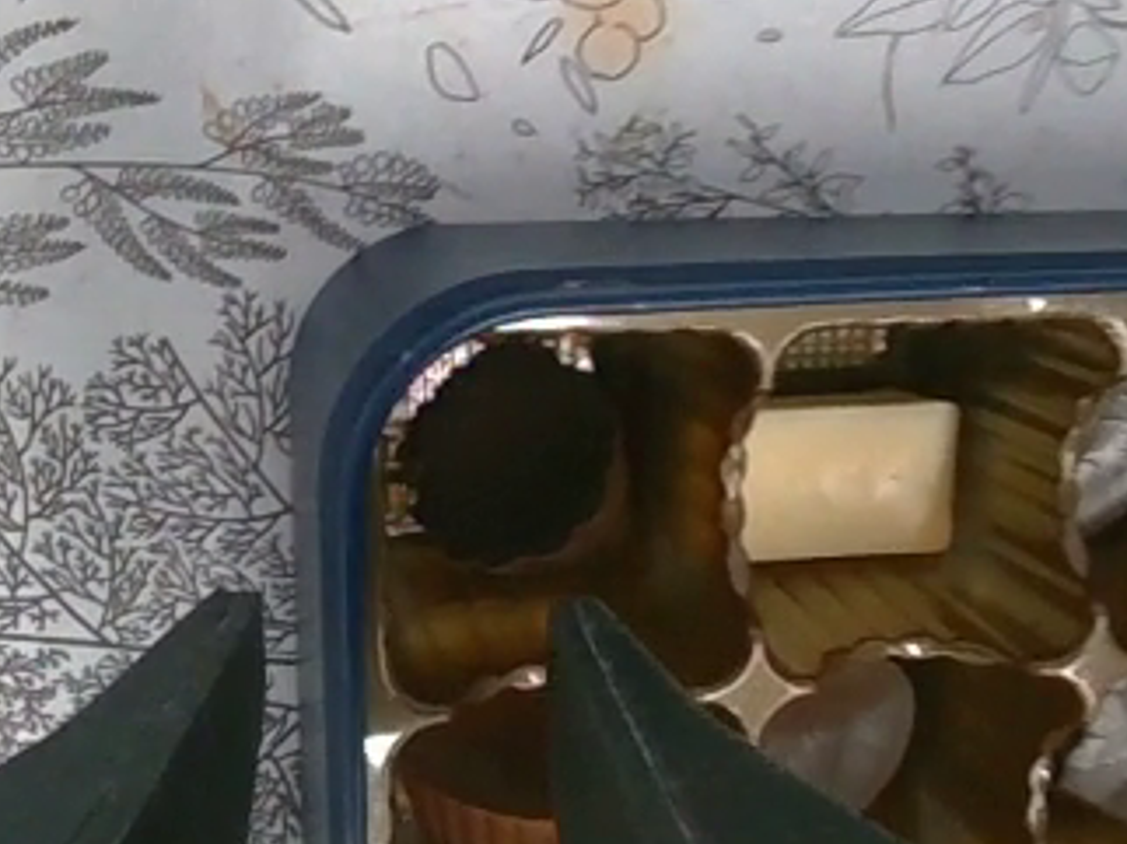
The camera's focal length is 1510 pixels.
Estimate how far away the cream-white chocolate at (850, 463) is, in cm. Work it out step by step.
Actual size ≈ 2.0 cm
Edges: (850, 404), (850, 555)
Size in pixels = 555 - 404 = 151 px
Distance = focal length × actual size / size in pixels = 1510 × 2.0 / 151 = 20.0 cm
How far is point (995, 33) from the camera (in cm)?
21.0
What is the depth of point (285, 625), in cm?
21.5
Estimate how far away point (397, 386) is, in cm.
15.3
